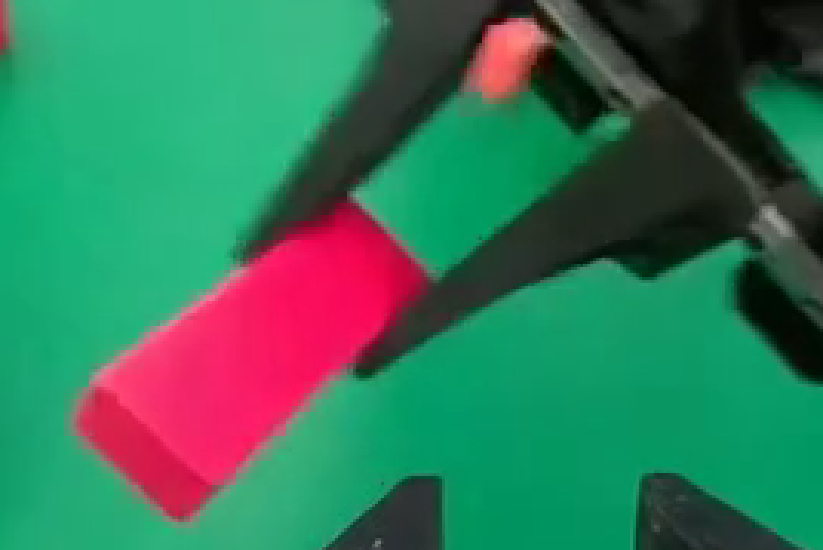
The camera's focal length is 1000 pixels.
(1) What's the actual width across the bar in inches? Number only.
Solution: 0.9
(2) Tell me the distance from the camera to the bar. Answer in inches. Number only.
Solution: 6.3
